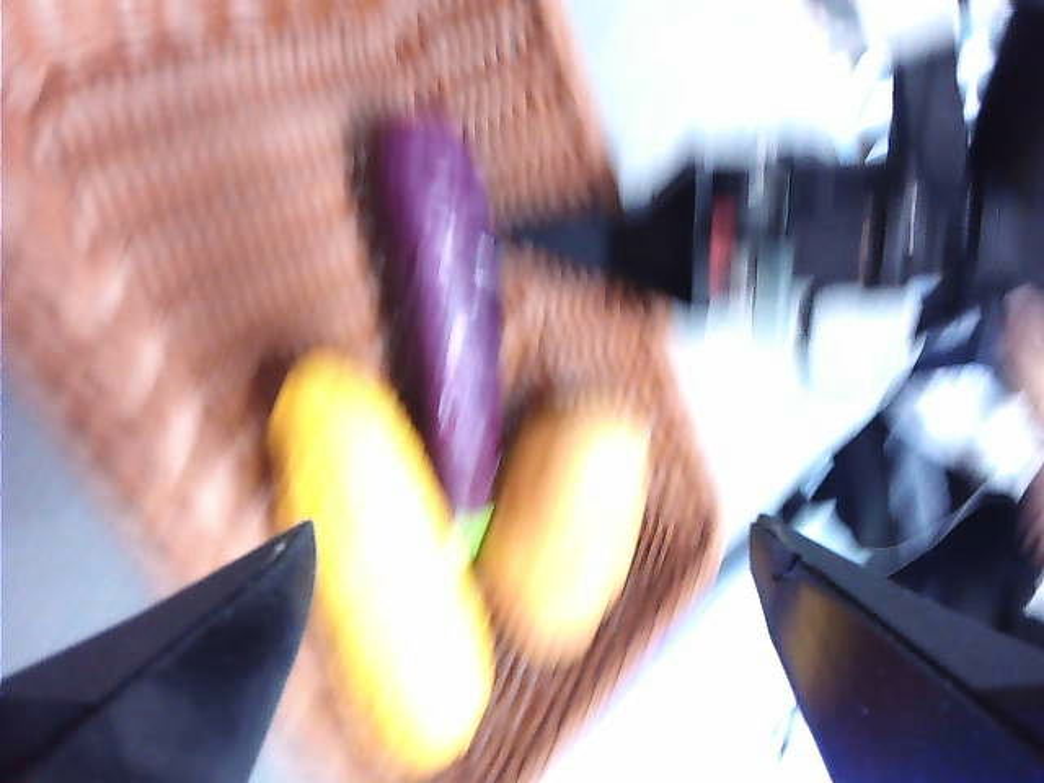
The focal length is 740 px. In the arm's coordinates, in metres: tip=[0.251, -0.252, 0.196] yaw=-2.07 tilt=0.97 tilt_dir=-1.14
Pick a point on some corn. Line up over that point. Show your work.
Corn: at (384, 606)
Going straight down, the gripper lands at: (195, 610)
Error right in the picture ≈ 0.043 m
Error up in the picture ≈ -0.001 m
Picture right, in the arm's axes = (cos(yaw), sin(yaw)) = (cos(-2.07), sin(-2.07)) = (-0.479, -0.878)
Picture up, in the arm's axes = (-sin(yaw), cos(yaw)) = (0.878, -0.479)
Move = error right * picture right + error up * picture up = 0.043 * (-0.479, -0.878) + (-0.001) * (0.878, -0.479) = (-0.021, -0.037) m
Goal = tip + move = (0.251, -0.252) + (-0.021, -0.037) = (0.230, -0.289) m
Distance to move = sqrt((-0.021)^2 + (-0.037)^2) = 0.043 m
Lined up before the move (within 0.02 m)? 0.043 >= 0.02, so no
